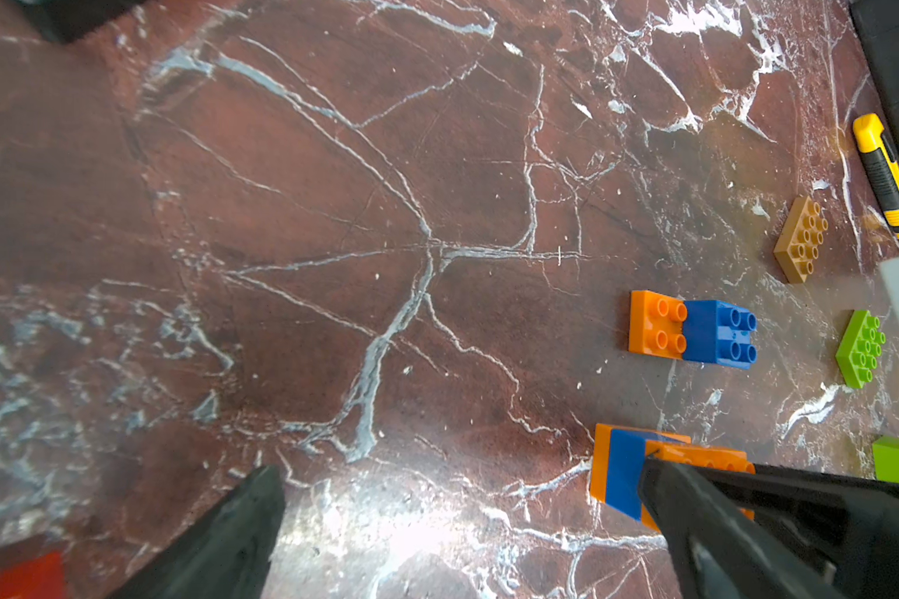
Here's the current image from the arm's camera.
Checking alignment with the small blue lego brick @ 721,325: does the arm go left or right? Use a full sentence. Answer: Aligning the TCP with the small blue lego brick @ 721,325 requires a shift to the right.
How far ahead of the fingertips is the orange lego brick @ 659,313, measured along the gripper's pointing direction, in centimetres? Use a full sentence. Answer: Ignoring sideways offset, the orange lego brick @ 659,313 is ahead of the fingertips along the gripper's axis by 11.0 centimetres.
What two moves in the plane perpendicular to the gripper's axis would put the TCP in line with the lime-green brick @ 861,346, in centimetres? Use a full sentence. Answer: The gripper should go 33.4 centimetres to the right and 12.3 centimetres down.
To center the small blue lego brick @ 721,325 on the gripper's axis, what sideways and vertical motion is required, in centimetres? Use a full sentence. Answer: It's 13.5 centimetres to the right and 3.5 centimetres down in the gripper's frame.
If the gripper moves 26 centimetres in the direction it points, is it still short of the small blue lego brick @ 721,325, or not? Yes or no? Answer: no
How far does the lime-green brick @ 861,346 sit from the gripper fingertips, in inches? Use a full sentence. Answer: The lime-green brick @ 861,346 is located 16.1 inches from the end effector's fingertips.
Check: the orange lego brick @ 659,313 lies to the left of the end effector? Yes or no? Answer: no
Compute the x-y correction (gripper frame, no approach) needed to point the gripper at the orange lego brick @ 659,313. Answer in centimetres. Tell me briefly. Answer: Move 10.1 centimetres to the right and 2.8 centimetres down.
